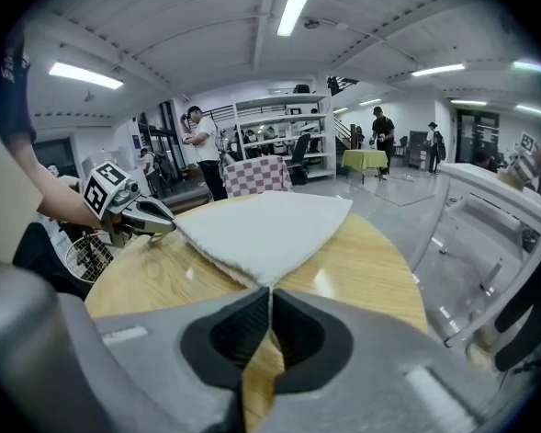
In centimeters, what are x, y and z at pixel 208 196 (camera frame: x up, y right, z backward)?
(50.6, -152.3, -326.3)

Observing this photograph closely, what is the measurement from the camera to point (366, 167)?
7.902 feet

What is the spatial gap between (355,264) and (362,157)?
10.004 ft

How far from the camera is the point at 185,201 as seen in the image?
3085 millimetres

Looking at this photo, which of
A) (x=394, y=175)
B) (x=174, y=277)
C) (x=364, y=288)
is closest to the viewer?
(x=364, y=288)

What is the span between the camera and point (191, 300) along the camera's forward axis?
151mm

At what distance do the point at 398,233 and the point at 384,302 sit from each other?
5.474 ft

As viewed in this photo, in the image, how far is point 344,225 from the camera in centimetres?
23.1

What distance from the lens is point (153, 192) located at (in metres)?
3.553

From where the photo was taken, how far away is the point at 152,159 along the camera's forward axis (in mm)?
3336

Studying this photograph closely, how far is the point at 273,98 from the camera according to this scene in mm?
2313

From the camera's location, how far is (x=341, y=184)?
2.811 metres

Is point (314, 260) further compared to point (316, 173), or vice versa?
point (316, 173)

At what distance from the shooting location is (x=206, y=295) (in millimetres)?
157

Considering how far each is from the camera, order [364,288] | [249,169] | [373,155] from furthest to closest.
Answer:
[373,155], [249,169], [364,288]

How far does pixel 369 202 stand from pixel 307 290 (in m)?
2.315

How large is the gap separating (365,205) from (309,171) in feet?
6.455

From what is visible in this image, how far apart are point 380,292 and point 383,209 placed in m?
2.136

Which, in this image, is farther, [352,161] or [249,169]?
[352,161]

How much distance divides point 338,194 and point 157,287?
2.639 m

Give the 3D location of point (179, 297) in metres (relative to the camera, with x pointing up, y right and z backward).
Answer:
(-0.111, -0.125, -0.155)

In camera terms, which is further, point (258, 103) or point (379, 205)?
point (258, 103)

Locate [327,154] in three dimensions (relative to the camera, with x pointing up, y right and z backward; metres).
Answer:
(1.507, 1.390, -3.123)
